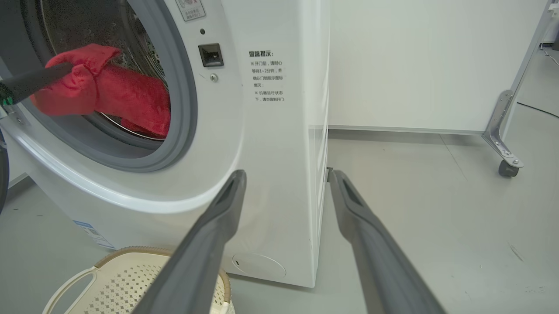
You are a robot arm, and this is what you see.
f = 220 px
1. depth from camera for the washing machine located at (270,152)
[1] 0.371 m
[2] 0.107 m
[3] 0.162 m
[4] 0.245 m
4
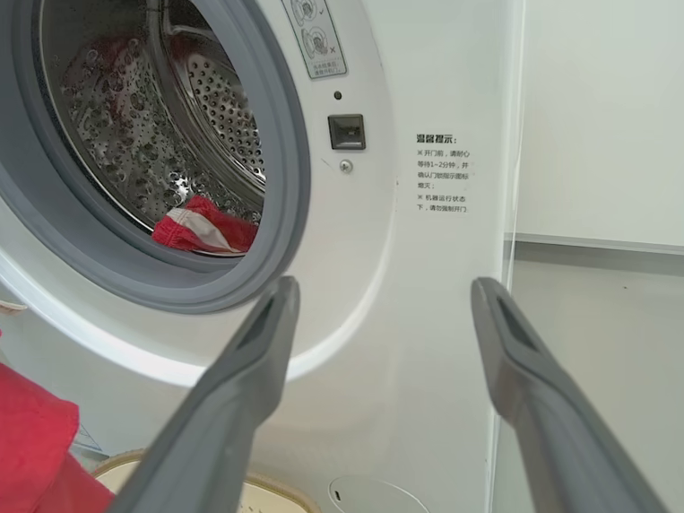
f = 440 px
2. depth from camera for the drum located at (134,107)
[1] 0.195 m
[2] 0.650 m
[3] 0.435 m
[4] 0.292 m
2
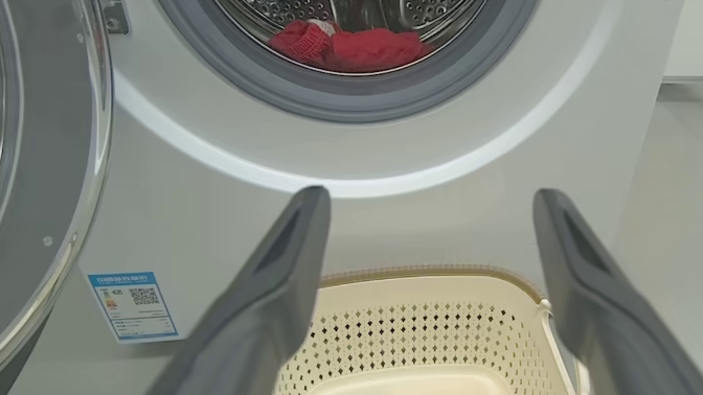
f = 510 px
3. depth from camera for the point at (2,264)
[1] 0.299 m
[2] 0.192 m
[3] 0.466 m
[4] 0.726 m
1
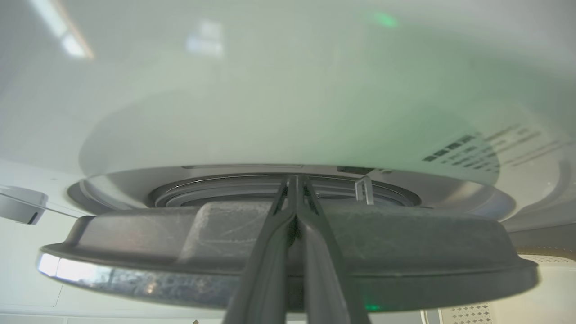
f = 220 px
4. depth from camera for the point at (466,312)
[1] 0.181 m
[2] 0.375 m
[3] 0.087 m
2
